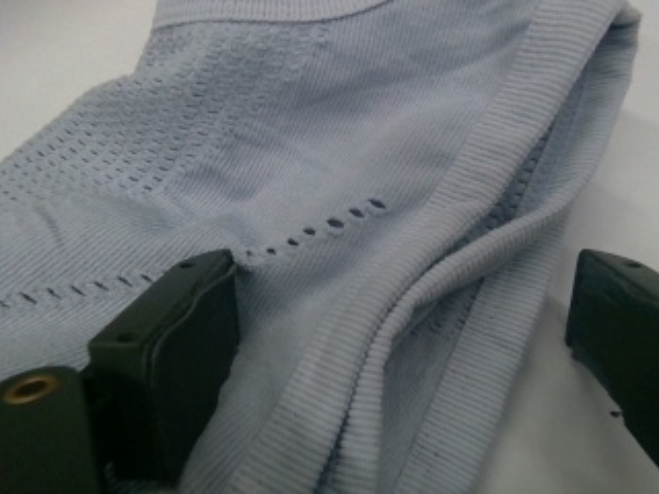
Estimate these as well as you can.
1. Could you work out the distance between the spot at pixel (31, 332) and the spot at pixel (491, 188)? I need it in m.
Approx. 0.092 m.
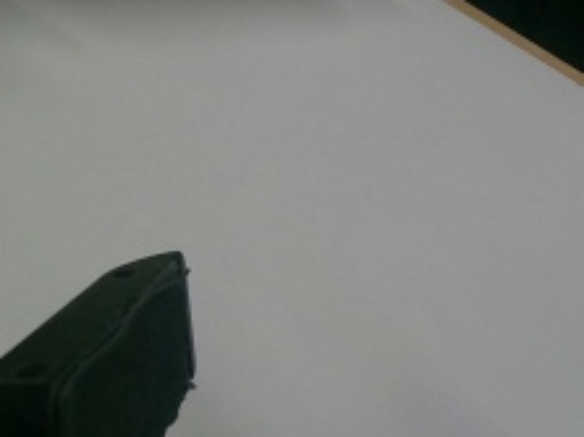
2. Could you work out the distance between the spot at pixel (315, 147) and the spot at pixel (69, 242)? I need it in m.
Approx. 0.122 m.
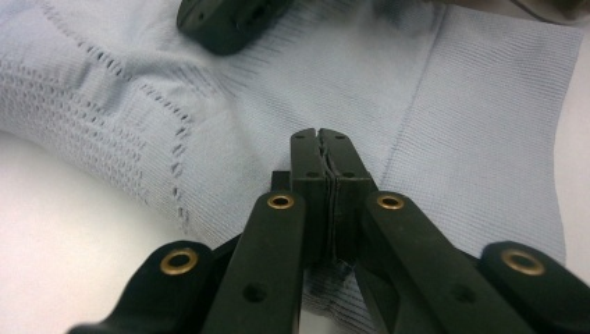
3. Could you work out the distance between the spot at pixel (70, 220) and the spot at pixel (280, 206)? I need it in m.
Approx. 0.103 m.
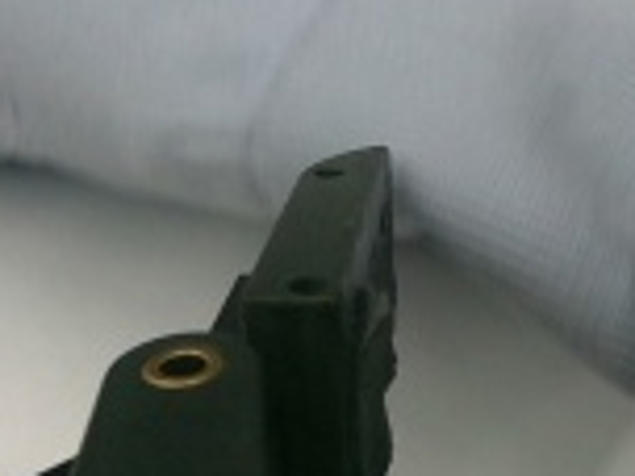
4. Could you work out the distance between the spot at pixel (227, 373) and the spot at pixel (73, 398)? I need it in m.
Approx. 0.116 m.
